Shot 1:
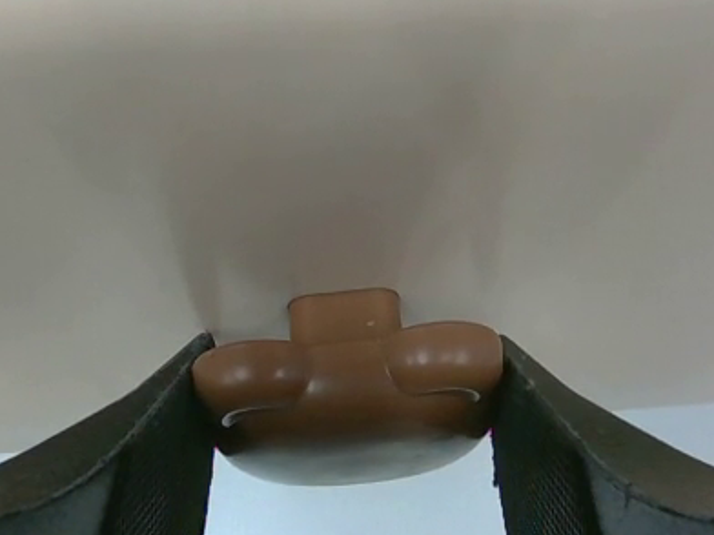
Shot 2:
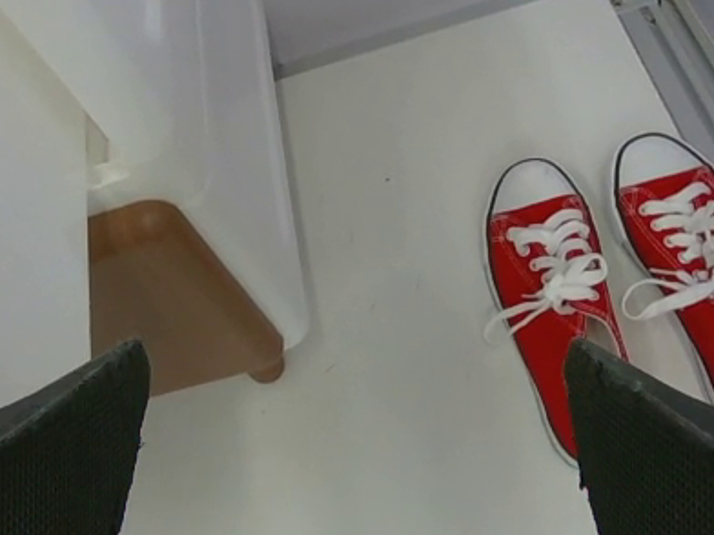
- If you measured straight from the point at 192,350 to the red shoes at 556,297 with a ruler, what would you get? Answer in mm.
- About 244 mm apart.
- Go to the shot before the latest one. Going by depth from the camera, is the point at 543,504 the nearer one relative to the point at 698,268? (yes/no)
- yes
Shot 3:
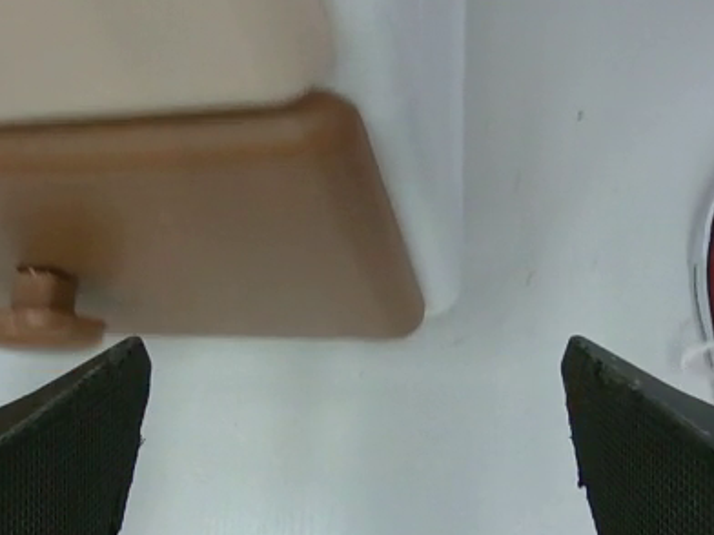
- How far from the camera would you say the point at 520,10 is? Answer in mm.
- 537 mm or so.
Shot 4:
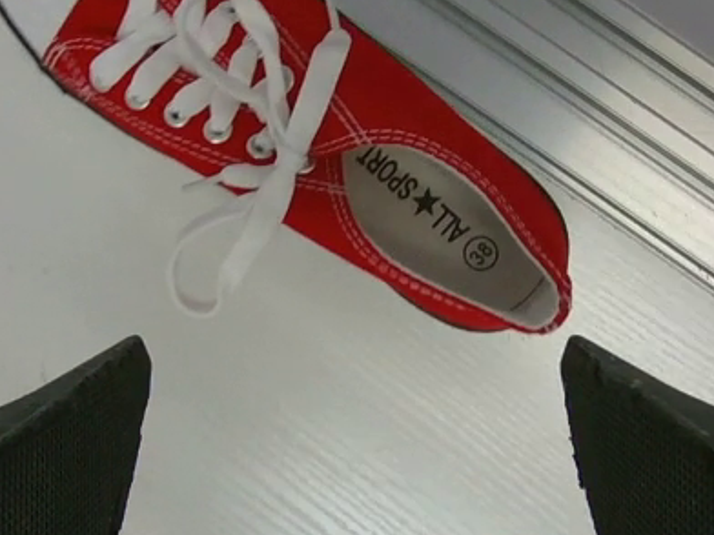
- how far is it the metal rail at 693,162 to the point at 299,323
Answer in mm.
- Just about 170 mm.
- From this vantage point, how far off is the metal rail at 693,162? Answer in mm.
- It's about 277 mm away.
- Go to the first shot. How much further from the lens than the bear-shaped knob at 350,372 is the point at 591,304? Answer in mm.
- The point at 591,304 is 28 mm farther back.
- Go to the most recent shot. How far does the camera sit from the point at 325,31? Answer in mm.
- 239 mm, roughly.
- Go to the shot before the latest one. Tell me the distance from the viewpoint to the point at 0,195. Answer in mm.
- The camera is 246 mm from the point at 0,195.
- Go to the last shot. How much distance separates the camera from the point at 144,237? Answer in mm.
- It's roughly 303 mm from the lens.
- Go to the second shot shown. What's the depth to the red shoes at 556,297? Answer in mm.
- Close to 486 mm.
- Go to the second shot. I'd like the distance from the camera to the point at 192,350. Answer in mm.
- The point at 192,350 sits about 447 mm away.
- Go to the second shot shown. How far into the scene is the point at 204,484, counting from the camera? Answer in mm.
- About 558 mm.
